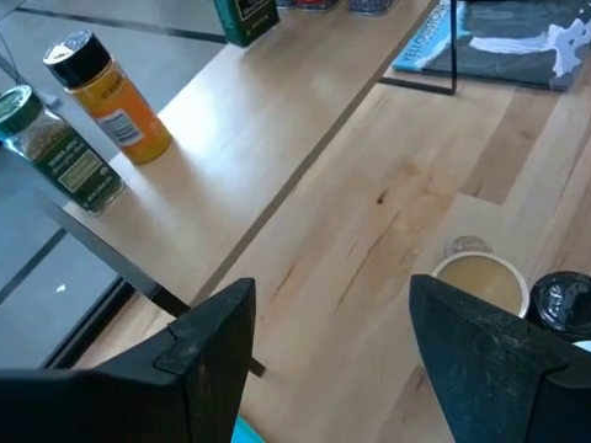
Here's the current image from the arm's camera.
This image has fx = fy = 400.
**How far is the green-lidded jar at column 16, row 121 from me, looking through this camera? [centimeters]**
28.2 cm.

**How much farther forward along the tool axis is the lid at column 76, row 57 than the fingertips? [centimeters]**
22.7 cm.

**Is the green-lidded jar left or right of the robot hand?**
Left.

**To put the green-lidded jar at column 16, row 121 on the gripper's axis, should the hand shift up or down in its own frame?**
Up.

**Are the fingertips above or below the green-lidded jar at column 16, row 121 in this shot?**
Below.

